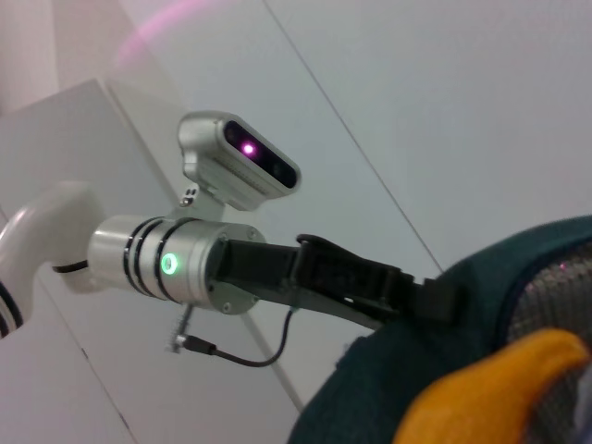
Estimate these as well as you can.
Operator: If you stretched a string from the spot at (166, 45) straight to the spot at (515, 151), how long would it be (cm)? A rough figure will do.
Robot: 68 cm
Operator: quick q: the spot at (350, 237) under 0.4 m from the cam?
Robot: no
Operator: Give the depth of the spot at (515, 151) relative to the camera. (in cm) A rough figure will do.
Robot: 54 cm
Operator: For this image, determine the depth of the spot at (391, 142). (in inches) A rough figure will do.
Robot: 26 in
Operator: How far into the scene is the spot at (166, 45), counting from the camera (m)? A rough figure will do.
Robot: 1.00 m
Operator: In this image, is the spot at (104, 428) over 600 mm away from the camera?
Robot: yes
